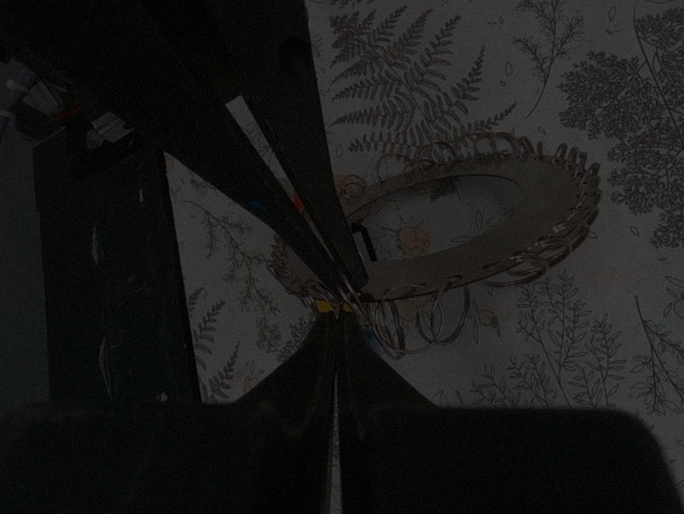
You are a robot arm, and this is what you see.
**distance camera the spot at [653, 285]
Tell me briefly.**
Maybe 22.1cm.

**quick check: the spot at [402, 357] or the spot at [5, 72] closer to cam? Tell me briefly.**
The spot at [402, 357] is closer.

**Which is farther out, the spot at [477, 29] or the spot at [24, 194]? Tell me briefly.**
The spot at [24, 194] is farther.

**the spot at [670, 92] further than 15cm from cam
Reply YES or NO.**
YES

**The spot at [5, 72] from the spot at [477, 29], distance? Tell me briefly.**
It comes to 44.5cm.

